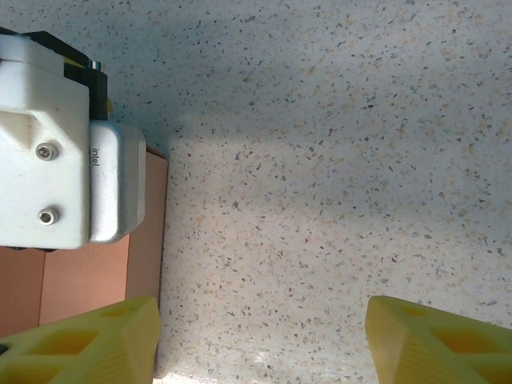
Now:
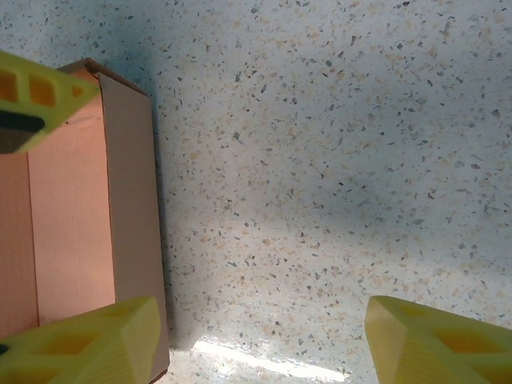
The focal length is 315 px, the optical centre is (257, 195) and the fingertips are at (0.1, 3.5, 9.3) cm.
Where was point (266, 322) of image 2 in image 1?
[259, 366]
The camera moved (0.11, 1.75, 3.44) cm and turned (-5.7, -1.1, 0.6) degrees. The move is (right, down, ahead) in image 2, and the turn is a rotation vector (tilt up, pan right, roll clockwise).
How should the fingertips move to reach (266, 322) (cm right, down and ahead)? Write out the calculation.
In image 1: (259, 366)
Lens distortion: small
With the camera's turn undone = (259, 366) rotated by (5.7, 1.1, -0.6) degrees = (266, 327)
Parallax in y = 327 - 322 = 5 px, too small to triangulate
Estimated depth ~ 16.2 cm
Right of the camera = (x - centre x) * depth / focal length = (266 - 257) * 16.2 / 315 = 0.5 cm
Down from the camera = (y - centre y) * depth / focal length = (322 - 195) * 16.2 / 315 = 6.5 cm
Offset = (right, down, depth) - fingertips = (0.5, 6.5, 16.2) - (0.1, 3.5, 9.3) = (0.4, 3.0, 6.9) cm
Between the fingers? no
